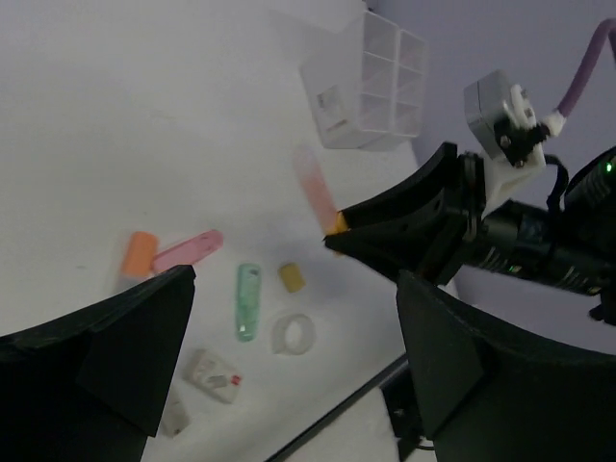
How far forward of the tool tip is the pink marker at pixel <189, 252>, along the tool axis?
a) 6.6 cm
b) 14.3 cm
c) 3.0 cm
b)

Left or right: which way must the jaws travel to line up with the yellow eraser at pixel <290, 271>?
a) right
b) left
b)

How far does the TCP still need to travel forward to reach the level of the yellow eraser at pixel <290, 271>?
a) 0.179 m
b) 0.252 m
a)

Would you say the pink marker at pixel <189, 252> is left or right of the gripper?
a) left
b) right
a)

